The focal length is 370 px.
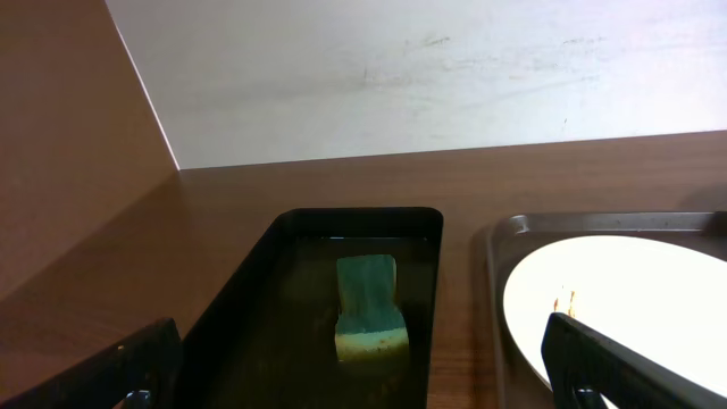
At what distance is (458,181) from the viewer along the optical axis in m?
0.51

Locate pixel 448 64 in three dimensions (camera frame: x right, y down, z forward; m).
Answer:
(0.122, -0.207, 0.540)

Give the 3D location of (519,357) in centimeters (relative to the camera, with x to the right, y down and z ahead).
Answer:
(11.2, 11.0, 26.5)

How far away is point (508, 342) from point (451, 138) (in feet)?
1.26

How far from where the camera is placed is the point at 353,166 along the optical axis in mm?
611

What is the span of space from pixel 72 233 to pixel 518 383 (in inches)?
23.52

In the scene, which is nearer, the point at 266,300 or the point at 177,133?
the point at 266,300

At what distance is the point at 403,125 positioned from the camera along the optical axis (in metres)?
0.60

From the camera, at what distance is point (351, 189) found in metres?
0.54

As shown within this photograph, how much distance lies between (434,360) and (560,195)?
0.899 ft

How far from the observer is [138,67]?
63.1cm

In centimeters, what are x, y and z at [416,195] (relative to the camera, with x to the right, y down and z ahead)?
(6.9, -1.3, 49.5)

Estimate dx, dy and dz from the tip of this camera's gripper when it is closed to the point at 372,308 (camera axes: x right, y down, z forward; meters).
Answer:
(0.007, 0.049, 0.203)

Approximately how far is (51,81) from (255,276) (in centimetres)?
42.3

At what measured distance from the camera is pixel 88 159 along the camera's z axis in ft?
1.79

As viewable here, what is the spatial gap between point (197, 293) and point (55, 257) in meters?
0.27

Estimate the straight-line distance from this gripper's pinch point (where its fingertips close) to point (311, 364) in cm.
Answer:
22.1

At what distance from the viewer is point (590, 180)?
45.6cm

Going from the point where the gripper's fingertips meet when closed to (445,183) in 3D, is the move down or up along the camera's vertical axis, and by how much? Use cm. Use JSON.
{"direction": "up", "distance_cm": 6.4}

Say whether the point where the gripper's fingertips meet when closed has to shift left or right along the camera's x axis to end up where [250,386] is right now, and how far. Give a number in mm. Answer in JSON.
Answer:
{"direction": "left", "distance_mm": 87}

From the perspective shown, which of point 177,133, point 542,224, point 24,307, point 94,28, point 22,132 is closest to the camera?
point 542,224

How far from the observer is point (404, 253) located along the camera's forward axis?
390 millimetres

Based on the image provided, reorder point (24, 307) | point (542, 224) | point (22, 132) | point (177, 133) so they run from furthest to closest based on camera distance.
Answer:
point (177, 133), point (22, 132), point (24, 307), point (542, 224)

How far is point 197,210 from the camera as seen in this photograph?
56.5cm

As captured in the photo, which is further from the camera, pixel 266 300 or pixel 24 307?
pixel 24 307

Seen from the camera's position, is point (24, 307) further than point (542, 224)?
Yes

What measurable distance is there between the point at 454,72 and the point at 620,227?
0.31 meters
